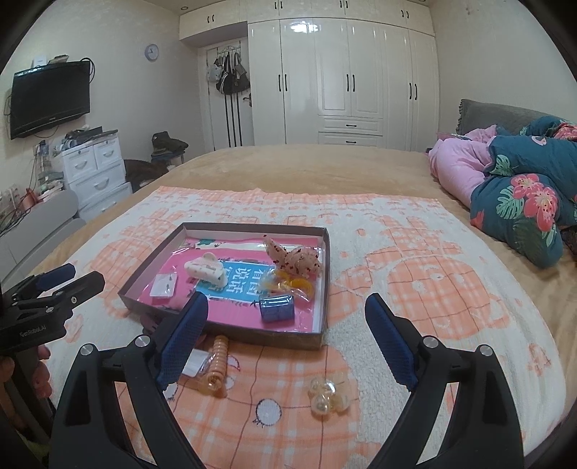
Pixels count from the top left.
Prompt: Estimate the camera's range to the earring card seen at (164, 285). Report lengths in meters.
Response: 0.314

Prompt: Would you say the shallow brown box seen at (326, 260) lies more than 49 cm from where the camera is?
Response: No

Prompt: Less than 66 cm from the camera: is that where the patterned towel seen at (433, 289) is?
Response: Yes

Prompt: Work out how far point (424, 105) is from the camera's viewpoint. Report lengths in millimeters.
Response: 1982

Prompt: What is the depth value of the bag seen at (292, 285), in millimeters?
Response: 309

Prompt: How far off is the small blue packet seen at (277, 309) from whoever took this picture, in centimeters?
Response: 26.1

